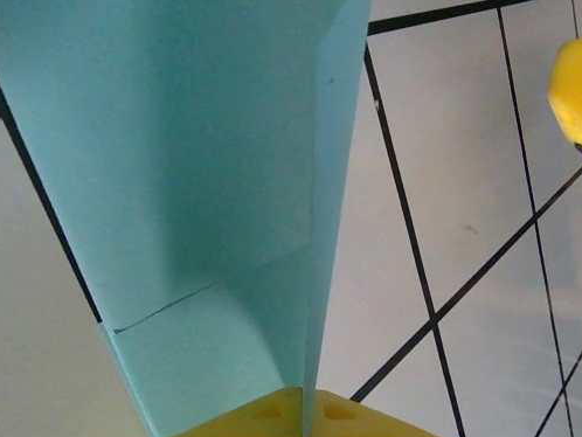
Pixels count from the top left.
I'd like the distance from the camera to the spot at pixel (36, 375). 8.0 cm
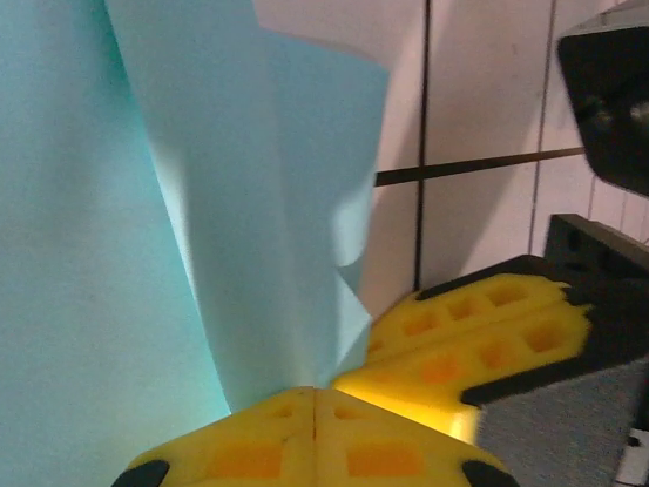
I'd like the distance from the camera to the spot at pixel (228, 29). 7.8 cm
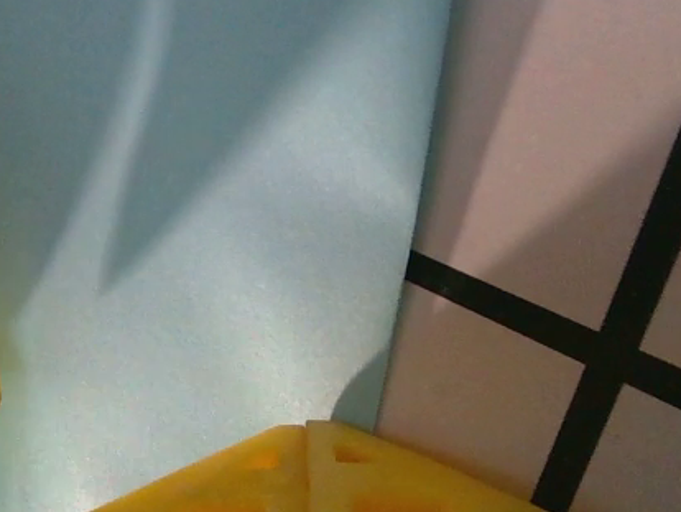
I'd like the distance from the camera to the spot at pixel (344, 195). 8.5 cm
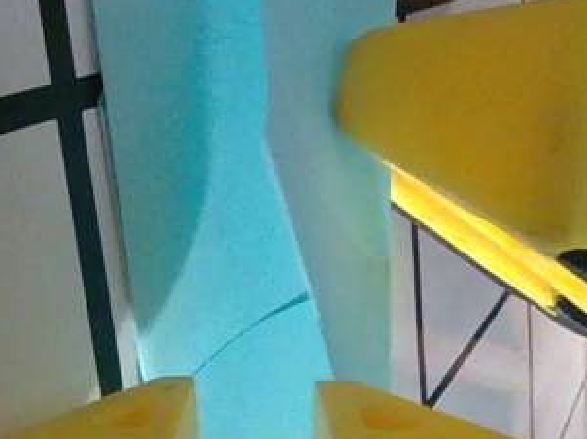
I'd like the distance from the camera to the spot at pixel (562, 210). 9.3 cm
